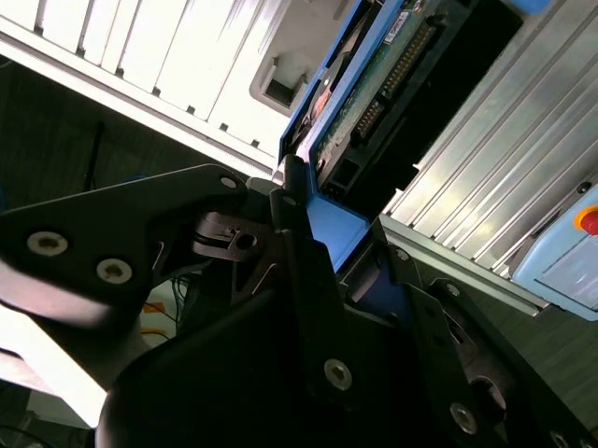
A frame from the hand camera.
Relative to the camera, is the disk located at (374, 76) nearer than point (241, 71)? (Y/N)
Y.

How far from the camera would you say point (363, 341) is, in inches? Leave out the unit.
3.4

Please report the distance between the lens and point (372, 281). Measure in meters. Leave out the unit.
0.124

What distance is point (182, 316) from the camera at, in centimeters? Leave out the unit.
134.6

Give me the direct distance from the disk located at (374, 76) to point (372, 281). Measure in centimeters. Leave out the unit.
7.3

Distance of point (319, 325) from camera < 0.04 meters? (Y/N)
N.

